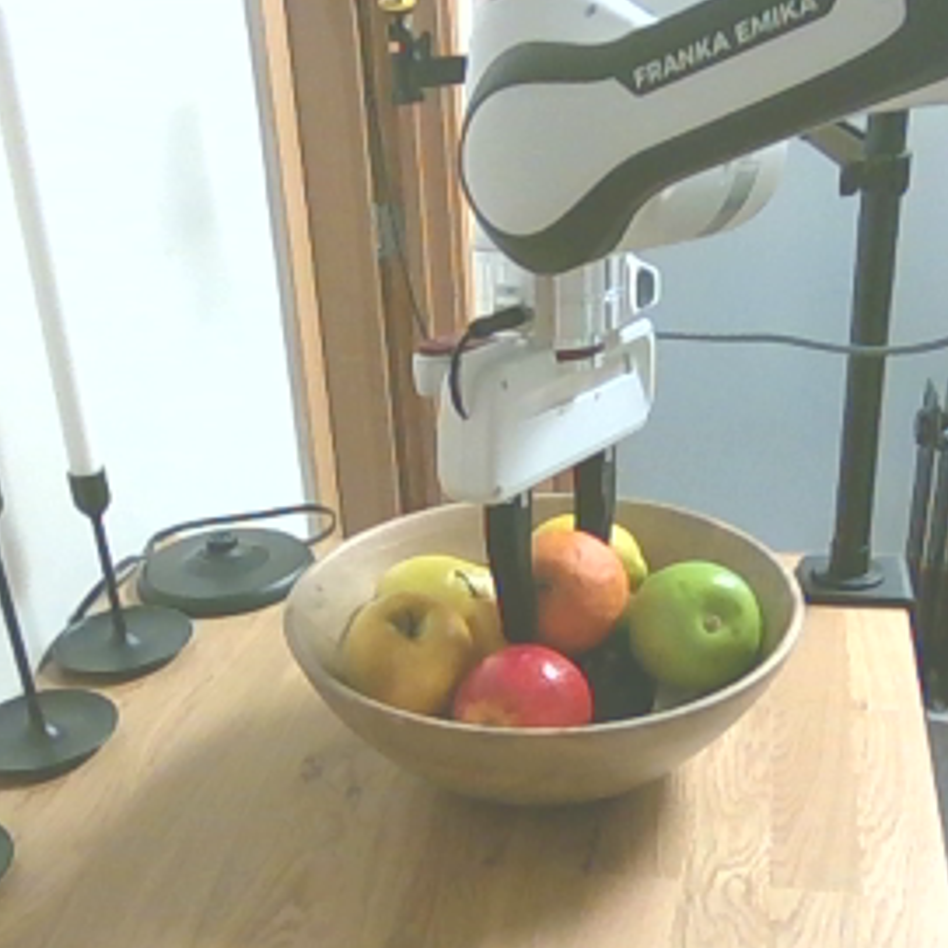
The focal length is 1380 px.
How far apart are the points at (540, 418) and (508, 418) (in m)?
0.03
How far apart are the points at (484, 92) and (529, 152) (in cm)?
4.0
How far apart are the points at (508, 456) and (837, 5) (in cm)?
28.5
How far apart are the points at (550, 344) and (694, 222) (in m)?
0.12
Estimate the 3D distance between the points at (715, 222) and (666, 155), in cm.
11.2
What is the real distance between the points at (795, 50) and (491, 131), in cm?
13.8
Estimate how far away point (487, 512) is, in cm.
77.9
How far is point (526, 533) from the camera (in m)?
0.78
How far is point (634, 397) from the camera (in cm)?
85.4
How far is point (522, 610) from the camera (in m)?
0.81
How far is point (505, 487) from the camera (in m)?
0.74
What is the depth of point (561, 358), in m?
0.76
